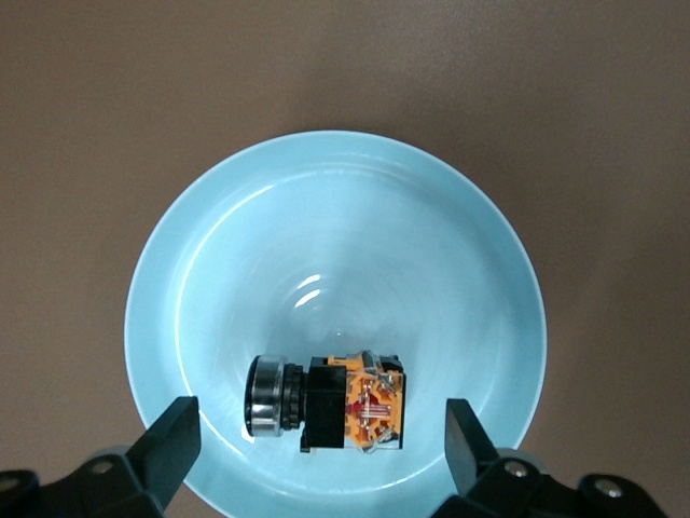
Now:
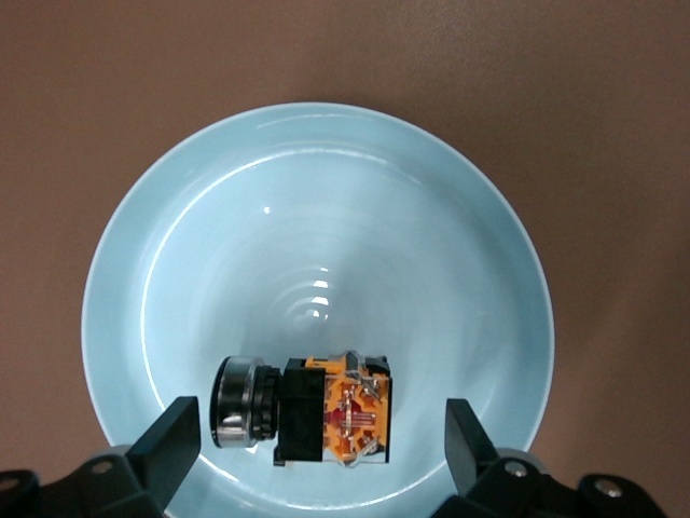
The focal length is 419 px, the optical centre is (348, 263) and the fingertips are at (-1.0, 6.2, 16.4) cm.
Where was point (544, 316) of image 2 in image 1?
[537, 315]
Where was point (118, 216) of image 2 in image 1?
[158, 231]
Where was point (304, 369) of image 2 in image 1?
[327, 366]
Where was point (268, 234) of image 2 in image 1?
[288, 246]
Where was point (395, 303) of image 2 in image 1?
[403, 305]
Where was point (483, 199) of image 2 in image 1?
[478, 208]
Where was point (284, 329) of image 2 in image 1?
[304, 329]
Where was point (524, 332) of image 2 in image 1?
[520, 330]
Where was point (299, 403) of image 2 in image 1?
[323, 396]
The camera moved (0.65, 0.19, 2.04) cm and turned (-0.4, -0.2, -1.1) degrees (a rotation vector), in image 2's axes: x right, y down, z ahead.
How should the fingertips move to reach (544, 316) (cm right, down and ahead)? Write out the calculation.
Match in image 1: (537, 315)
Lens distortion: small
With the camera's turn undone = (537, 315) rotated by (0.4, 0.2, 1.1) degrees = (538, 316)
Disparity in x = 538 - 544 = -6 px, too small to triangulate
Depth by eye ≈ 15.6 cm
Right of the camera = (x - centre x) · depth / focal length = (544 - 348) · 15.6 / 419 = 7.3 cm
Down from the camera = (y - centre y) · depth / focal length = (316 - 263) · 15.6 / 419 = 2.0 cm
Offset = (right, down, depth) - fingertips = (7.3, 2.0, 15.6) - (-1.0, 6.2, 16.4) = (8.3, -4.2, -0.8) cm
Would closing now pinch that exact spot? no
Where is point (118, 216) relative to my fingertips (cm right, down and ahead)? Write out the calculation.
Match in image 1: (158, 231)
Lens distortion: small
With the camera's turn undone = (158, 231) rotated by (0.4, 0.2, 1.1) degrees = (160, 224)
Disparity in x = 160 - 118 = 42 px
Pixels from centre = 160 - 348 = -188 px
Depth = (focal length · move right - pixels from centre · move ahead) / disparity = (419 · 0.65 - (-188) · 2.04) / 42 = (272.35 - (-383.52)) / 42 = 655.87 / 42 = 15.6 cm
Right of the camera = (x - centre x) · depth / focal length = (118 - 348) · 15.6 / 419 = -8.6 cm
Down from the camera = (y - centre y) · depth / focal length = (216 - 263) · 15.6 / 419 = -1.7 cm
Offset = (right, down, depth) - fingertips = (-8.6, -1.7, 15.6) - (-1.0, 6.2, 16.4) = (-7.6, -7.9, -0.8) cm
Would closing now pinch that exact spot? no
